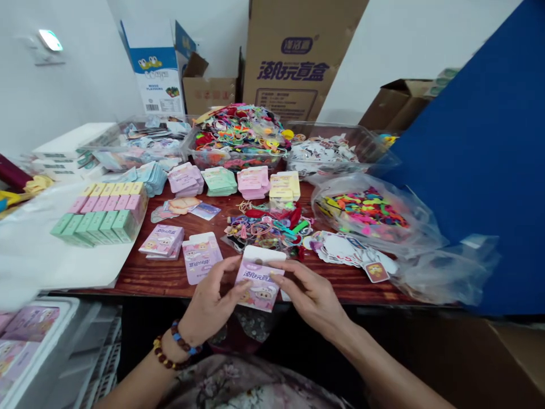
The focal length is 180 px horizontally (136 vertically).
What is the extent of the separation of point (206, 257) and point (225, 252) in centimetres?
4.6

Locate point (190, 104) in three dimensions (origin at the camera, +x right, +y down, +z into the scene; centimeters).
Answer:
(-41.1, -67.1, 84.6)

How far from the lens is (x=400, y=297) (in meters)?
0.416

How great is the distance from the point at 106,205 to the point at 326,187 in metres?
0.560

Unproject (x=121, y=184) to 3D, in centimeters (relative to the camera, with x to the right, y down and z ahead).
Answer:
(-40.3, -7.4, 40.3)

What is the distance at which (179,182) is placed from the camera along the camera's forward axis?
1.627 ft

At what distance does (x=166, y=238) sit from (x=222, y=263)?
7.53 inches

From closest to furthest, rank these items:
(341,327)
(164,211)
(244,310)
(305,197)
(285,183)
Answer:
(341,327)
(164,211)
(285,183)
(305,197)
(244,310)

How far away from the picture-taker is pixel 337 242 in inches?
18.77

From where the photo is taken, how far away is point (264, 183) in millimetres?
519

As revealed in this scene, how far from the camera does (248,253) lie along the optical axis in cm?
28.2

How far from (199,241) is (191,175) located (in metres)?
0.271

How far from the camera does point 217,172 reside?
55.9 centimetres

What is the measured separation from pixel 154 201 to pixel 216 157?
0.277 m

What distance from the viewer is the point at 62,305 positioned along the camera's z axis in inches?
11.76

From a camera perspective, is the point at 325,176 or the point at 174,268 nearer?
the point at 174,268

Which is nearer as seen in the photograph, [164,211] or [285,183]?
[164,211]

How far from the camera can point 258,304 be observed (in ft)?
0.875

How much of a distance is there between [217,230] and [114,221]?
0.238m

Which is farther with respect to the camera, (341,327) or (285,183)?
(285,183)

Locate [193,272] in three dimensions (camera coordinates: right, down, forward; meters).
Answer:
(-0.167, 0.194, 0.349)

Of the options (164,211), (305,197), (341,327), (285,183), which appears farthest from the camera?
(305,197)

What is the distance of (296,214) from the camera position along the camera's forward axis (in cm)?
48.5
